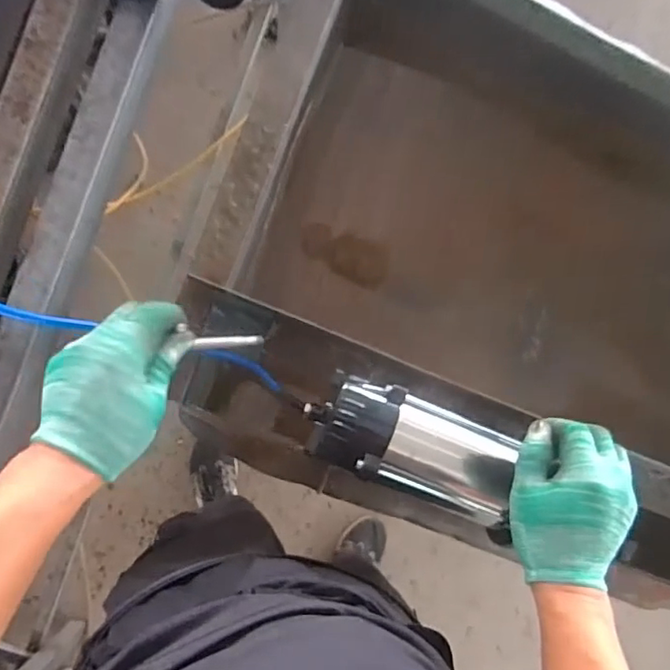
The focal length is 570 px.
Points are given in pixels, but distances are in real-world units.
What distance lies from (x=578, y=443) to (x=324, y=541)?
3.312 feet

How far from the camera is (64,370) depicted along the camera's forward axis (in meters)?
0.421

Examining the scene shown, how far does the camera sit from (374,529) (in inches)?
50.81

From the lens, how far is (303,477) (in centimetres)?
57.5

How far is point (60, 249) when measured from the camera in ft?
1.928

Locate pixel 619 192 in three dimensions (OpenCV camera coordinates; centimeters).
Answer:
(37.9, -17.4, 78.6)

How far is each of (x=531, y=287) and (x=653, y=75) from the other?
0.890 feet

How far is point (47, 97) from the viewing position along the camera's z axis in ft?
2.015

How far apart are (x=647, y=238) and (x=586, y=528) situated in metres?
0.534

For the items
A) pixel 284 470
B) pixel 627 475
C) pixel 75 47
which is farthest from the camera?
pixel 75 47

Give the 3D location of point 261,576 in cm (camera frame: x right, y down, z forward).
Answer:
(-6.0, 20.4, 44.2)

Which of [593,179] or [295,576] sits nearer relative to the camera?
[295,576]

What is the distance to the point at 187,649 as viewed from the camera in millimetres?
340

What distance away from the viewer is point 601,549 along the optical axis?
0.405 meters

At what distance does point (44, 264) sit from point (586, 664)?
585 millimetres

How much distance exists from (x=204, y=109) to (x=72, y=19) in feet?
2.581

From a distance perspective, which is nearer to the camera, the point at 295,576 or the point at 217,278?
the point at 295,576

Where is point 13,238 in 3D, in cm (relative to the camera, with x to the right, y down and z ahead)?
(-32.2, -8.5, 61.4)

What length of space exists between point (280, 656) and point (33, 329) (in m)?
0.420

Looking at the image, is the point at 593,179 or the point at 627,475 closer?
the point at 627,475

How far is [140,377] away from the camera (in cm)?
42.0

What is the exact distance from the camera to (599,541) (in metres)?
0.402

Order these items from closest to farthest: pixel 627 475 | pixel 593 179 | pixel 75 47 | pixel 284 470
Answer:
pixel 627 475 → pixel 284 470 → pixel 75 47 → pixel 593 179
